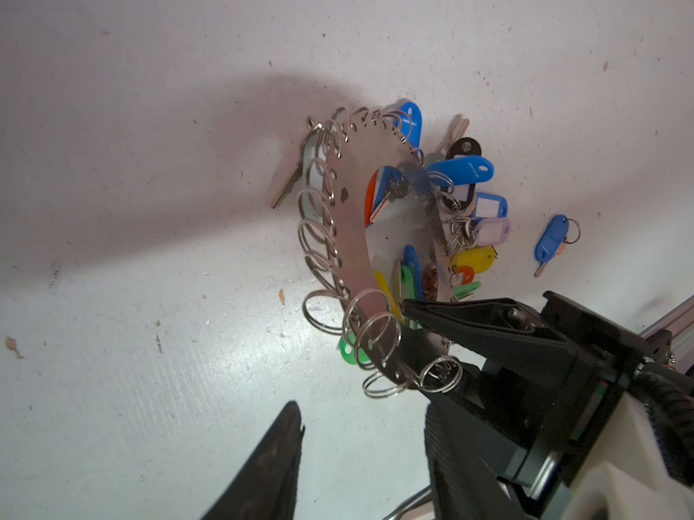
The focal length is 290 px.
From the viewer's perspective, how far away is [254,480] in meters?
0.07

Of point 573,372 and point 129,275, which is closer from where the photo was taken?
point 573,372

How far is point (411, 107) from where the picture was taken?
190 mm

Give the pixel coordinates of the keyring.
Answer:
(350, 233)

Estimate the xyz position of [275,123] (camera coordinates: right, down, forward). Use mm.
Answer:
(-40, -72, 166)

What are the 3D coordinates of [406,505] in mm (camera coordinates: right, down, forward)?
(55, 209, 266)

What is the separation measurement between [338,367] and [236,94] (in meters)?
0.17

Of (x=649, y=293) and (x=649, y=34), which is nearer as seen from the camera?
(x=649, y=34)

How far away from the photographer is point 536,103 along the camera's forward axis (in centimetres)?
23.6

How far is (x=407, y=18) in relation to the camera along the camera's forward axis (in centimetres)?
18.2

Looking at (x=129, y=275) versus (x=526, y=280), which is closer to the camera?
(x=129, y=275)

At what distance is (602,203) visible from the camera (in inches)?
11.69

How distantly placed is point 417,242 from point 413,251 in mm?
10

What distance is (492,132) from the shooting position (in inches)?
8.83

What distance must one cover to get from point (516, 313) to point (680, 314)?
0.51m

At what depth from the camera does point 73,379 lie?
0.15 metres

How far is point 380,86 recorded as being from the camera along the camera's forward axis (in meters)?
0.18

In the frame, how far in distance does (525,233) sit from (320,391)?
22.1 centimetres
